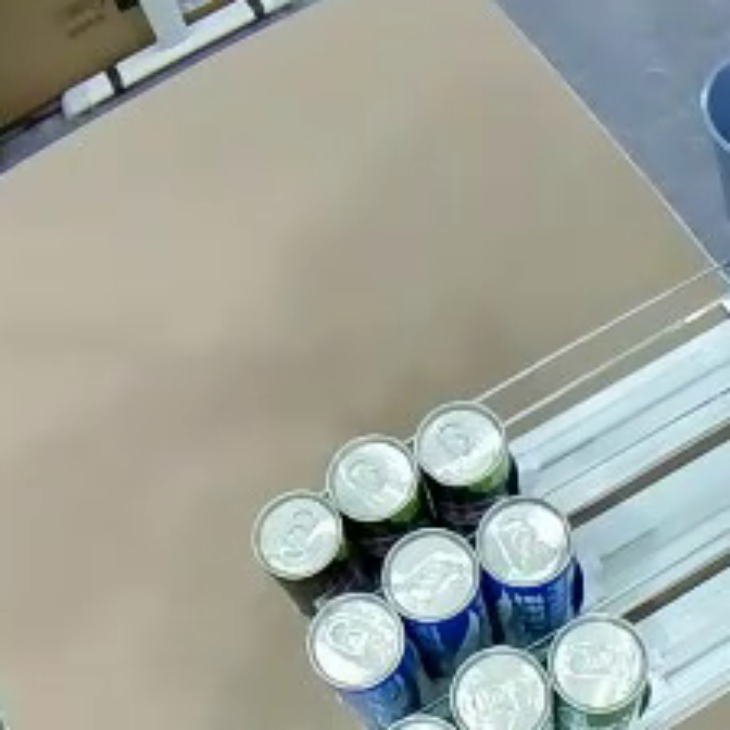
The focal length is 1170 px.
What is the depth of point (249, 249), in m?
0.85
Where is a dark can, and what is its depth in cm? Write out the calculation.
Position in the image: (428, 571)
Endpoints: (402, 621), (476, 580)
Size in pixels = √((476 - 402)² + (621 - 580)²) = 85 px
Real size ≈ 4.4 cm
Depth = focal length · real size / size in pixels = 1170 · 4.4 / 85 = 60.6 cm
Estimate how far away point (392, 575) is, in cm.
61.6
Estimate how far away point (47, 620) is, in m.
0.77
